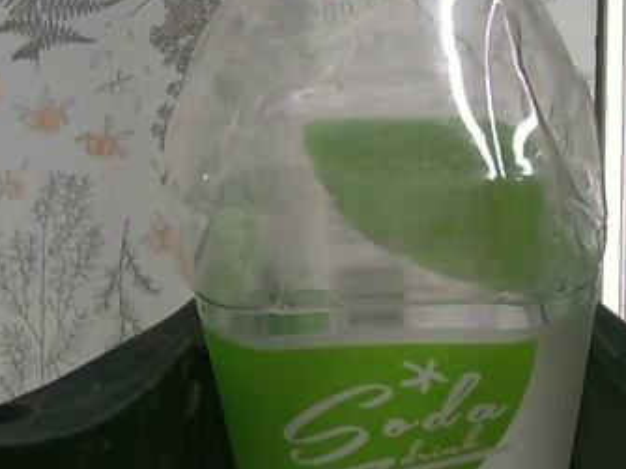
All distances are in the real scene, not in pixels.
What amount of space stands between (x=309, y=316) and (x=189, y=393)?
0.069 feet

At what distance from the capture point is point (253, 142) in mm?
84

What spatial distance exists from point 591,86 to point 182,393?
31.2 centimetres

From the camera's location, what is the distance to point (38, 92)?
0.414 m

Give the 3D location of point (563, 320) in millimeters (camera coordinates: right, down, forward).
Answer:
(30, 10, 85)

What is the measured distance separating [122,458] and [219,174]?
0.032 m

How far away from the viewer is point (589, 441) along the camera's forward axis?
0.313ft

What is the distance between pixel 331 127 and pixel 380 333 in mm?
24

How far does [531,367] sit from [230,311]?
36 mm

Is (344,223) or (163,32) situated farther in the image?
(163,32)

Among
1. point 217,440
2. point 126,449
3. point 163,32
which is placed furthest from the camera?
point 163,32

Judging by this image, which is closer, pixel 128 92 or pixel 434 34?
pixel 434 34

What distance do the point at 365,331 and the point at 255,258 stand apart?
0.60 inches

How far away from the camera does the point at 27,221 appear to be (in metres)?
0.415

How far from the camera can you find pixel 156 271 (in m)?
0.399

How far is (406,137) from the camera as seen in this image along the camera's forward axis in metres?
0.078

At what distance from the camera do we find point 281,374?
0.090 m

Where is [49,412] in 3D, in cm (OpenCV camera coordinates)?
(-2.6, 1.8, 7.8)

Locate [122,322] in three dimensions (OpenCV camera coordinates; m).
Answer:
(-0.099, 0.046, 0.402)

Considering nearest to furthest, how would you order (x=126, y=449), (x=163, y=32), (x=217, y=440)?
(x=126, y=449) → (x=217, y=440) → (x=163, y=32)

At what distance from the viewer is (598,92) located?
34.7cm

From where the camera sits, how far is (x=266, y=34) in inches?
3.30
